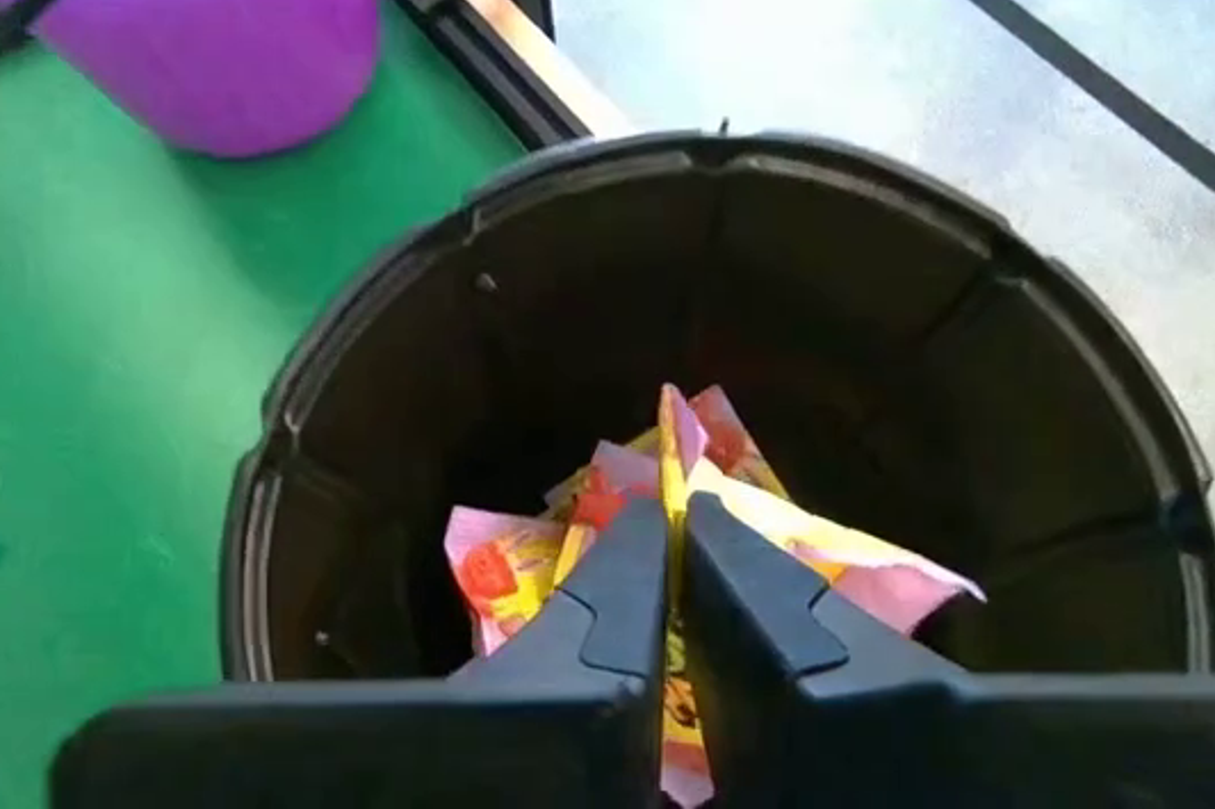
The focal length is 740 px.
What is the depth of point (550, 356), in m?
0.215
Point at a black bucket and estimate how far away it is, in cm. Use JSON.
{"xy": [764, 265], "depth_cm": 19.5}
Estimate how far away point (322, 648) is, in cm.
15.0
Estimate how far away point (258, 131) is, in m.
0.302
